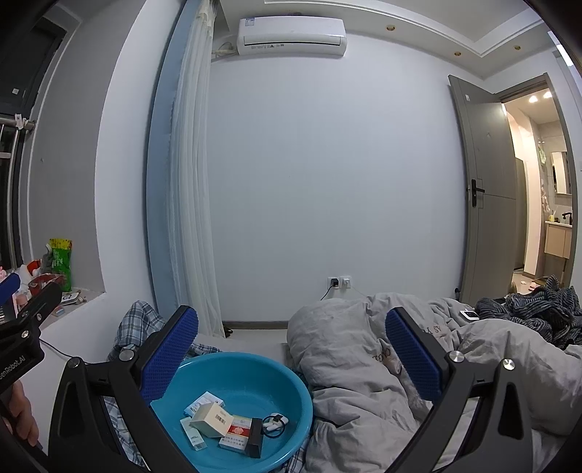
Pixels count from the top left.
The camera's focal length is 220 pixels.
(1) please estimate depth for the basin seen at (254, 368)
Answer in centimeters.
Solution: 48 centimeters
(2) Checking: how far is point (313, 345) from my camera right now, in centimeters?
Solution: 49 centimeters
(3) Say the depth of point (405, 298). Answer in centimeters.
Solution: 60 centimeters
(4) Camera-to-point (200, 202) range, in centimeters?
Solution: 105 centimeters
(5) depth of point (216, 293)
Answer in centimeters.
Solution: 126 centimeters
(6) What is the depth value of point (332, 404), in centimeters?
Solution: 33 centimeters
